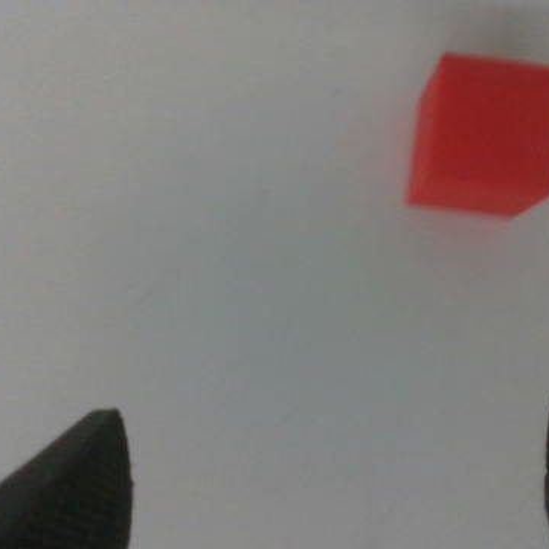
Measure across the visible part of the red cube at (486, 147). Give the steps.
Real size ≈ 6.3 cm
Edges: (478, 213), (497, 58)
Size in the image = √((497 - 478)² + (213 - 58)²) = 156 px
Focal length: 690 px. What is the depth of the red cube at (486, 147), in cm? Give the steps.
Distance from the camera = focal length × real size / size in the image = 690 × 6.3 / 156 = 27.9 cm
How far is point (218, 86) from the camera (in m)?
0.312
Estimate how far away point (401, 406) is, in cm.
30.3
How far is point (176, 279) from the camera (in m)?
0.304
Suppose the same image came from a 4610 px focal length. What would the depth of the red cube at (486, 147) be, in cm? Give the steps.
Distance from the camera = focal length × real size / size in the image = 4610 × 6.3 / 156 = 186.2 cm
